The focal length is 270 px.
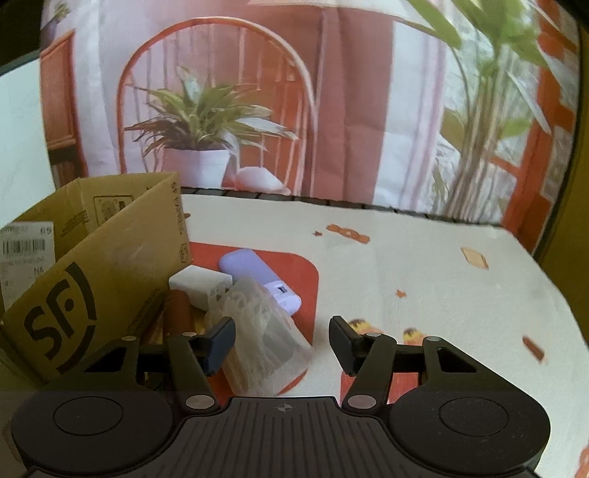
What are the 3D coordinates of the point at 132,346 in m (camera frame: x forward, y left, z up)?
(0.077, 0.049, -0.029)

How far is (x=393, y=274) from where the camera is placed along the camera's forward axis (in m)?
0.283

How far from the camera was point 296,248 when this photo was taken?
32.2 centimetres

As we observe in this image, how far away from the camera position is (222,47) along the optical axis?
1.127 ft

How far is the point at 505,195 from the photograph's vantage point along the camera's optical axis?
1.247 feet

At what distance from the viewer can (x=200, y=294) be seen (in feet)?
0.725

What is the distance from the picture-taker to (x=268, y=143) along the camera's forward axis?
1.424ft

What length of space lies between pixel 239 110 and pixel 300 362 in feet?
1.326

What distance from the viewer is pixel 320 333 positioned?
217 mm

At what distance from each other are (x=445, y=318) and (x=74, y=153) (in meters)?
0.796

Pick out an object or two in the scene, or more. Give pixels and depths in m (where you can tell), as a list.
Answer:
- lilac power bank (260, 281)
- brown cylinder (179, 311): 0.200 m
- box (92, 287): 0.140 m

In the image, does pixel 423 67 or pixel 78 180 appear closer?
pixel 78 180

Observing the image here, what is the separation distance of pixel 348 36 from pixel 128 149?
47.2cm

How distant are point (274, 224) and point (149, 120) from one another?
0.337 m

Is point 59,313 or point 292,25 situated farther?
point 292,25

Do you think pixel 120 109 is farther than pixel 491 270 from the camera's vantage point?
Yes

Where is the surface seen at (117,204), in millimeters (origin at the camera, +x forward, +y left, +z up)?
(256, 177, 57)

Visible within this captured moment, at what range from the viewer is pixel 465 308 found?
0.236 m
